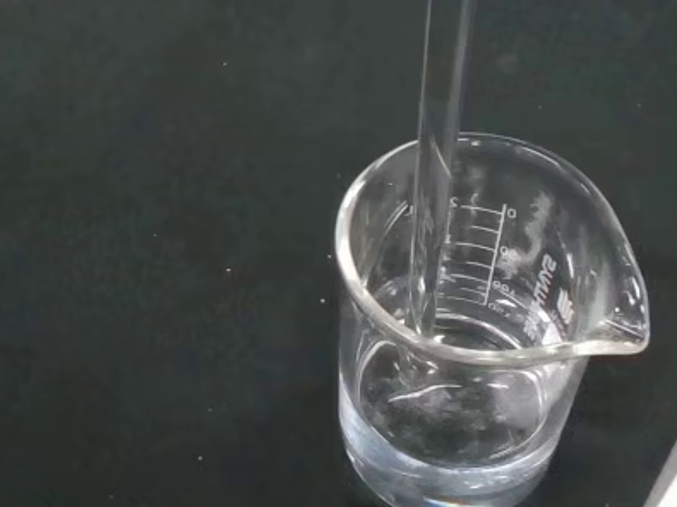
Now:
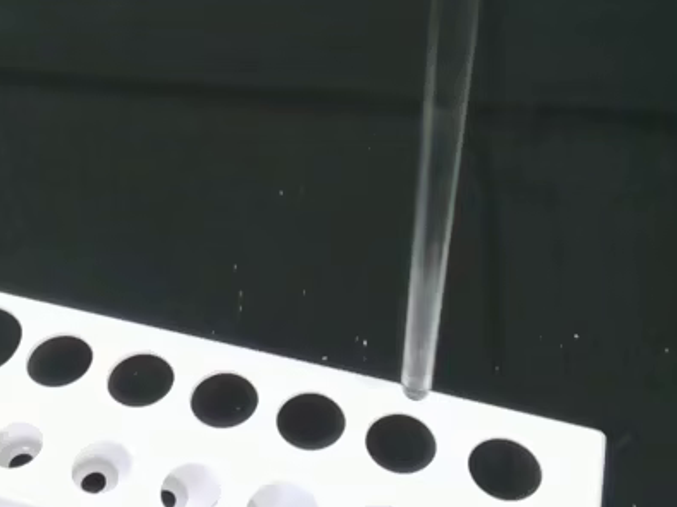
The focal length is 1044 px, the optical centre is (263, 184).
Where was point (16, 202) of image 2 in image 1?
out of view
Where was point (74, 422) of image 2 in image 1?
out of view
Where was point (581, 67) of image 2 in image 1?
out of view
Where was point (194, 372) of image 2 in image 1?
out of view
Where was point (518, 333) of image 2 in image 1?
out of view
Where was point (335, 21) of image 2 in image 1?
out of view
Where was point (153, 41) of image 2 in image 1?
out of view
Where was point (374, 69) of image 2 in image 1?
out of view
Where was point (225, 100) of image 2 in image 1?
out of view
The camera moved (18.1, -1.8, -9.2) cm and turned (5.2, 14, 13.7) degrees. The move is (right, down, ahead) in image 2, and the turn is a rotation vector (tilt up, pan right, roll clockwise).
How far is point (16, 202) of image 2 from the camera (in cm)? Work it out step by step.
In image 1: out of view, so can't triangulate
Depth by eye ≈ 52.0 cm
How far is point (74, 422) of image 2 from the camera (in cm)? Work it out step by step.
In image 1: out of view, so can't triangulate
Depth by eye ≈ 33.1 cm
